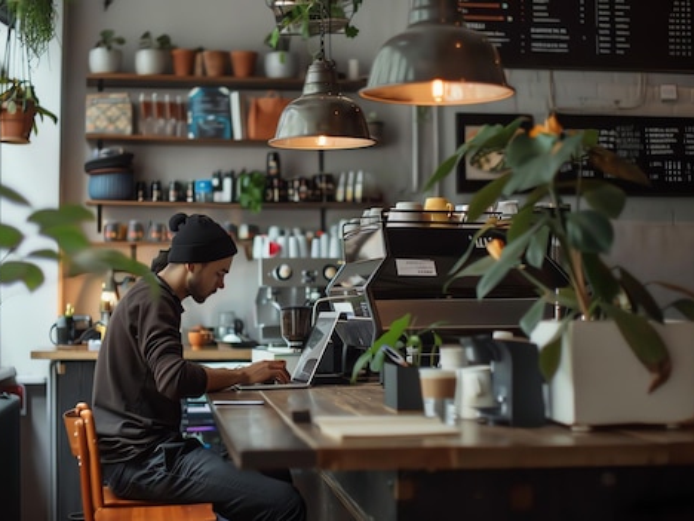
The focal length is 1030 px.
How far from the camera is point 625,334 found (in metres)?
1.92

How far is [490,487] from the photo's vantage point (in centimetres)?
187

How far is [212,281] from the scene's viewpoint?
3569 mm

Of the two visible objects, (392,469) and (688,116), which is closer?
(392,469)

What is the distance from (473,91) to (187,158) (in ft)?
12.4

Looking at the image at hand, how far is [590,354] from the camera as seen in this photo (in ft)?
6.32

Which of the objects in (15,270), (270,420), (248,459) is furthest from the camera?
(270,420)

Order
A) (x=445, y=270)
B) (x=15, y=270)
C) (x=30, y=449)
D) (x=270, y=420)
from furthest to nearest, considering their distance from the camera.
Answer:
(x=30, y=449) > (x=445, y=270) > (x=270, y=420) > (x=15, y=270)

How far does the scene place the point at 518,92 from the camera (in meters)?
6.07

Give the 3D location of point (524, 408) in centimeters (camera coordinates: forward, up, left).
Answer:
(198, -28, -34)

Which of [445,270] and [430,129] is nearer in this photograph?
[445,270]

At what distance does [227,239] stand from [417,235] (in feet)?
2.22

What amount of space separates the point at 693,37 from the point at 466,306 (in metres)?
3.77

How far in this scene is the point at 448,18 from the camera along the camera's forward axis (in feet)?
8.23

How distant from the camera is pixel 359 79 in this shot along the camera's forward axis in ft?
20.4

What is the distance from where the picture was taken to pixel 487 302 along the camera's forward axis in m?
3.24

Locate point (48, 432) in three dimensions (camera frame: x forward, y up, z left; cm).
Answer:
(595, -100, 174)

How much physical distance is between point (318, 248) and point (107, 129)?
1.43 metres

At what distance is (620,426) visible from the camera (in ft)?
6.44

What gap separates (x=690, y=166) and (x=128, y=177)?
3.35 m

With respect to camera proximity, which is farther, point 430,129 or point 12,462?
point 430,129

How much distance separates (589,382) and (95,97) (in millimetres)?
4686

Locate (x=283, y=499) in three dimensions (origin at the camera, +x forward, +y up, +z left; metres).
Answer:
(2.99, -0.70, 0.18)
